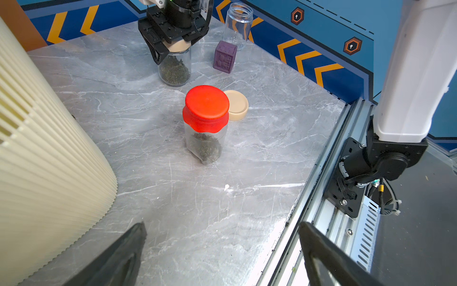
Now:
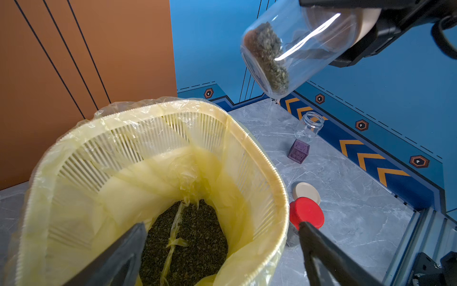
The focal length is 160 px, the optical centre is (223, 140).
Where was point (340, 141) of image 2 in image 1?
[278, 46]
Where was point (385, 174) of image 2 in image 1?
[322, 74]
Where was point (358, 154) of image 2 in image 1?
[296, 57]
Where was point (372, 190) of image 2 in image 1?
[308, 89]
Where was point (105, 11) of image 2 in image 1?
out of view
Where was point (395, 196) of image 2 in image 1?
[330, 93]
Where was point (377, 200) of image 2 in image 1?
[311, 99]
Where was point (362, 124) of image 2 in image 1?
[297, 15]
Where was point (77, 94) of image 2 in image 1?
out of view
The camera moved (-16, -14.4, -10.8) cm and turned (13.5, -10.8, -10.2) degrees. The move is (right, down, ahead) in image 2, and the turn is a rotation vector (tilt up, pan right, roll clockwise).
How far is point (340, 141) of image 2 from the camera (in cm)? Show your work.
Match in image 1: (278, 46)
Lens distortion: small, but non-square pixels can throw off triangulation
Estimated depth ≈ 72.5 cm
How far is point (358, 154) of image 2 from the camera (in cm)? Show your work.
Match in image 1: (296, 57)
Lens distortion: small, but non-square pixels can throw off triangulation
Estimated depth ≈ 68.2 cm
